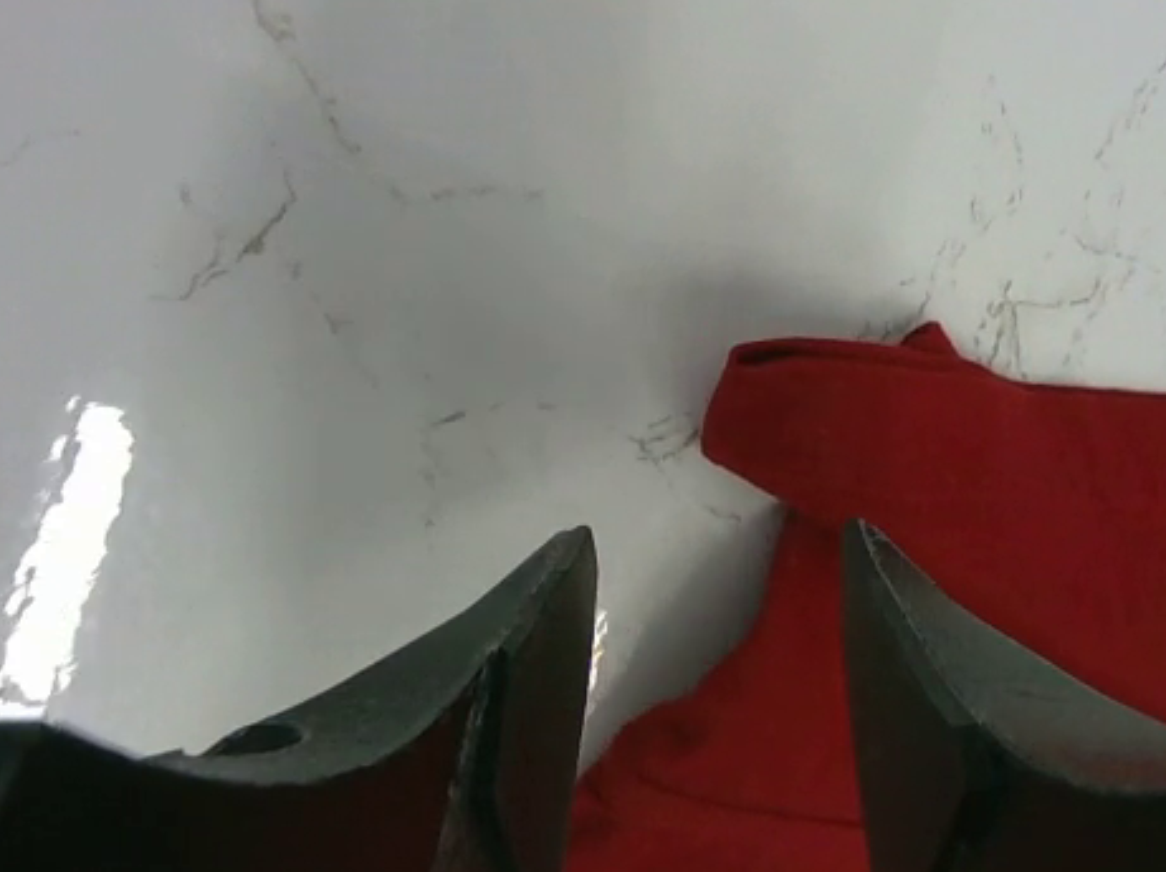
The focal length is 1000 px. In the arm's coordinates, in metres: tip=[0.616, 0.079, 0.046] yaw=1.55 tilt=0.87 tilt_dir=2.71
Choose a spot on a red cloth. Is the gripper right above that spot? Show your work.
Red cloth: at (1154, 537)
Going straight down, the gripper lands at: (647, 519)
Error right in the image ≈ 0.118 m
Error up in the image ≈ -0.015 m
Image right, in the arm's axes = (cos(yaw), sin(yaw)) = (cos(1.55), sin(1.55)) = (0.021, 1.000)
Image up, in the arm's axes = (-sin(yaw), cos(yaw)) = (-1.000, 0.021)
Move = error right · image right + error up · image up = 0.118 · (0.021, 1.000) + (-0.015) · (-1.000, 0.021) = (0.017, 0.118) m
Goal = tip + move = (0.616, 0.079) + (0.017, 0.118) = (0.633, 0.197) m
Length of the move = √(0.017² + 0.118²) = 0.119 m
Lined up (within 0.02 m)? 0.119 ≥ 0.02, so no
